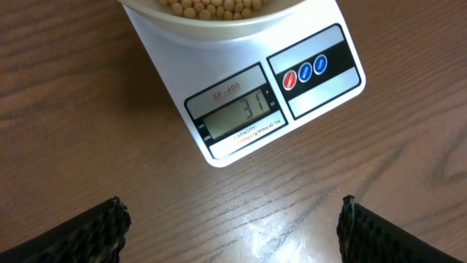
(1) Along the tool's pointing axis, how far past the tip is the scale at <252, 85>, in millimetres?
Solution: 115 millimetres from the fingertips.
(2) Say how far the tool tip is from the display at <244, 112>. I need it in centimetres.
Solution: Around 10.8 centimetres, I'd say.
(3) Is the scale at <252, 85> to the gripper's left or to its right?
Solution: Right, judging by the image.
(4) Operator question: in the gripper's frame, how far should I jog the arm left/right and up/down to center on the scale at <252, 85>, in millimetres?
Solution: Move the gripper 14 millimetres right and 22 millimetres up.
